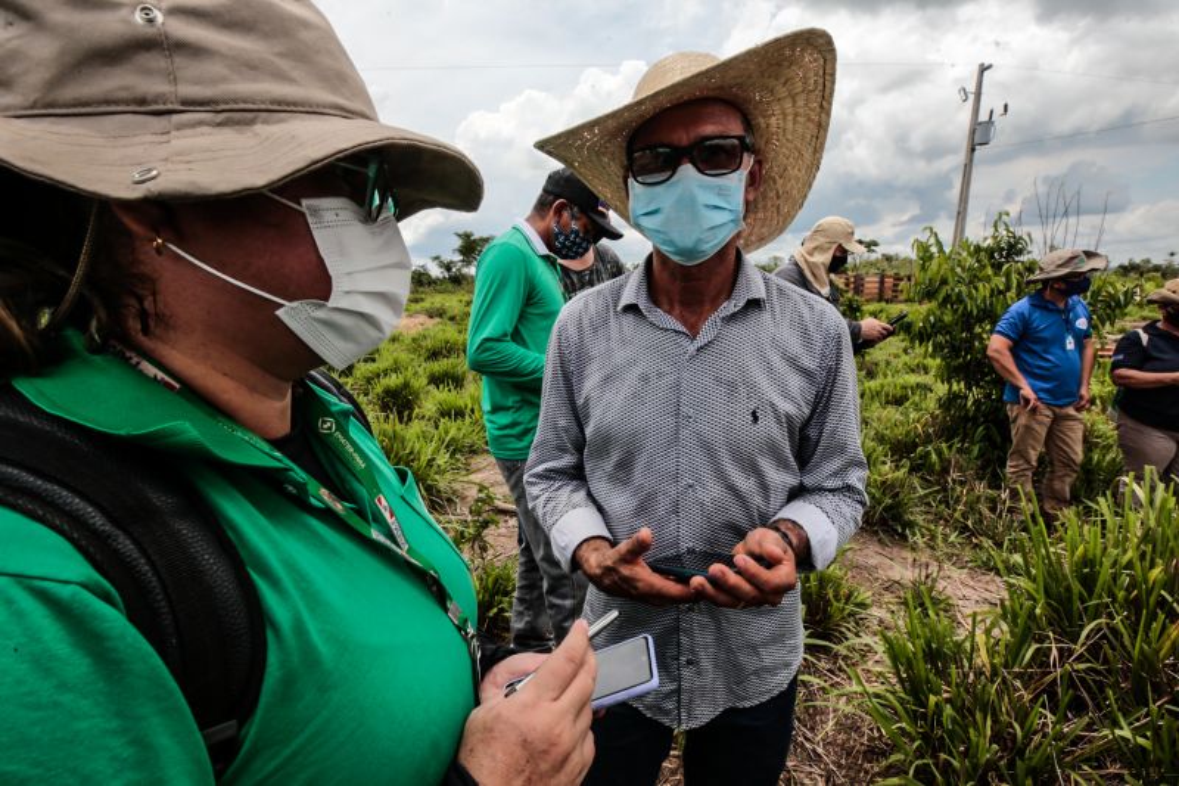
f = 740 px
Input: Estimate the true distance between the wide-brim straw hat located at <743, 83> and the point at <806, 335>.
A) 33.3 centimeters B) 17.0 centimeters
Output: A
Input: Estimate the camera's range to the man wearing straw hat located at <703, 407>.
A) 88.2 centimeters B) 45.0 centimeters
Output: A
Input: Check if the white smartphone located at <616, 673> is closer to camera than the wide-brim straw hat located at <743, 83>.
A) No B) Yes
Output: B
Input: What is the depth value of the white face mask located at <352, 280>?
A) 8.5 centimeters B) 32.6 centimeters C) 63.6 centimeters D) 16.7 centimeters
Output: C
Input: The point at <232, 323> and the point at <800, 434>: which is further from the camera?
A) the point at <800, 434> B) the point at <232, 323>
Output: A
Input: Distance from camera to the point at <806, 335>: does it exceed 200 centimeters?
A) Yes B) No
Output: B
Input: Estimate how far from the lens the point at <671, 636> is.
A) 42.0 centimeters B) 89.3 centimeters
Output: B
